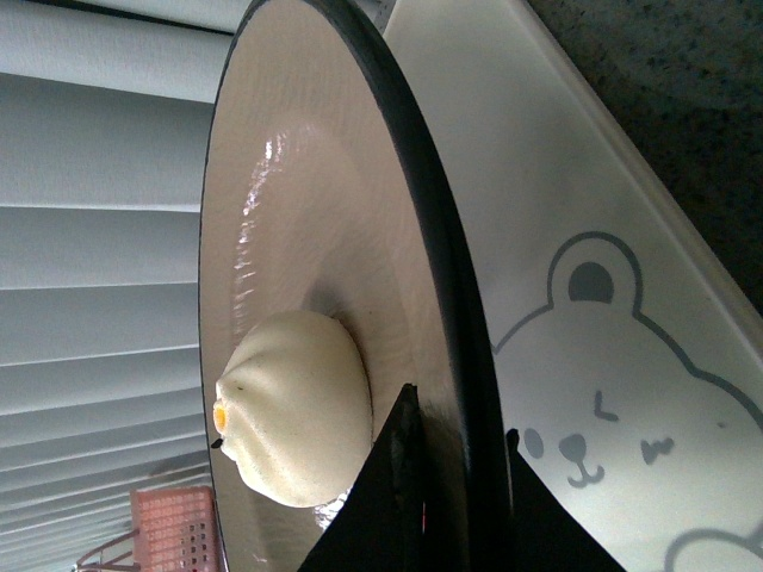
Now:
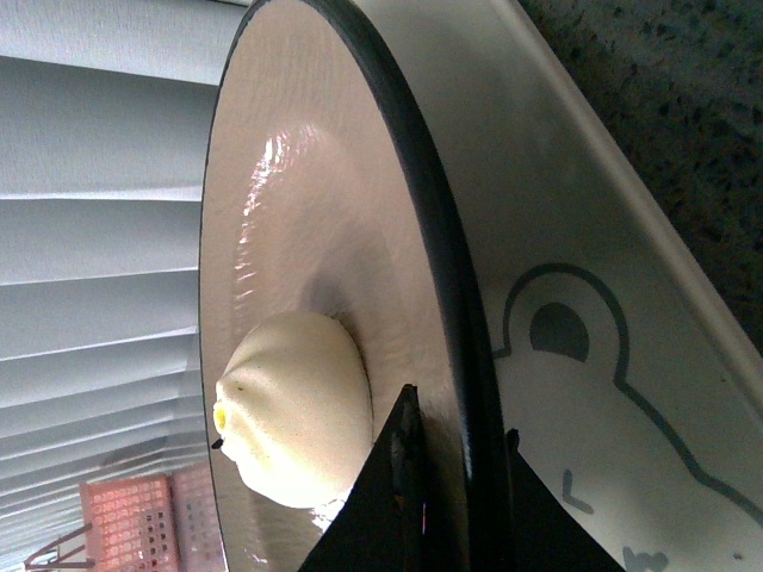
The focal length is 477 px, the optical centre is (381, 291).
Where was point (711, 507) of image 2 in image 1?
[702, 393]
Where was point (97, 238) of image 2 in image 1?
[179, 248]
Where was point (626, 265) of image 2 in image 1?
[639, 226]
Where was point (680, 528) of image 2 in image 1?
[681, 416]
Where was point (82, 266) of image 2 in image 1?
[165, 272]
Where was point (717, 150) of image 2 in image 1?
[701, 142]
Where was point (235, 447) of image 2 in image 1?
moved
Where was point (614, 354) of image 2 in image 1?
[632, 294]
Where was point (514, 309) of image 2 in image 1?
[556, 272]
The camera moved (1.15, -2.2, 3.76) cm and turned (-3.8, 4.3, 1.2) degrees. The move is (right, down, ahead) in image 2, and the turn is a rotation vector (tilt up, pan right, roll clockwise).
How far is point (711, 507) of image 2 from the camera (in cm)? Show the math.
Match in image 1: (702, 393)
Lens distortion: small
Without the rotation = (702, 393) rotated by (3.8, -4.3, -1.2) degrees = (651, 351)
Parallax in y = 351 − 507 = -156 px
Pixels from centre = 351 − 291 = 60 px
Depth = (focal length × move down − pixels from centre × move ahead) ÷ parallax = (477 × (-2.2) − 60 × 3.76) ÷ (-156) = (-1049.4 − 225.6) ÷ (-156) = -1275 ÷ (-156) = 8.2 cm
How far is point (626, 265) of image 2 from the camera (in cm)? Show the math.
Match in image 1: (639, 226)
Lens distortion: small
Without the rotation = (639, 226) rotated by (3.8, -4.3, -1.2) degrees = (595, 192)
Parallax in y = 192 − 265 = -73 px
Pixels from centre = 192 − 291 = -99 px
Depth = (focal length × move down − pixels from centre × move ahead) ÷ parallax = (477 × (-2.2) − (-99) × 3.76) ÷ (-73) = (-1049.4 − (-372.24)) ÷ (-73) = -677.16 ÷ (-73) = 9.3 cm
